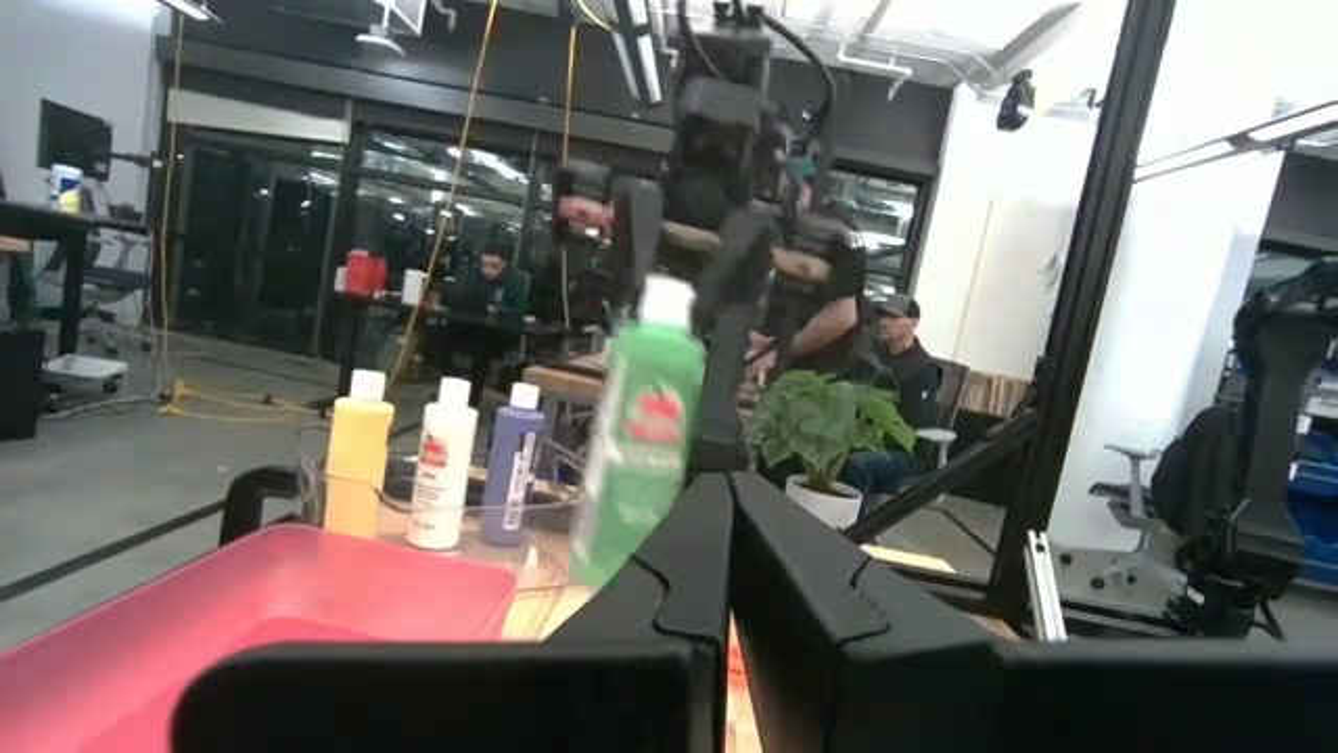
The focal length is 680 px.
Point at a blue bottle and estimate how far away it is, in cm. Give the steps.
Pixel: (523, 425)
Endpoints: (495, 545), (529, 385)
Apparent size = sqrt((529 - 495)^2 + (545 - 385)^2) = 164 px
Physical size: about 16.6 cm
Distance from the camera = focal length * physical size / apparent size = 680 * 16.6 / 164 = 68.8 cm
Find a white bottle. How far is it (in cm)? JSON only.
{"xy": [448, 415], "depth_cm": 64.6}
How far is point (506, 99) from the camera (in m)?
4.314
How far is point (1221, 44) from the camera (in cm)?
310.9
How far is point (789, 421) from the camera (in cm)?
83.6
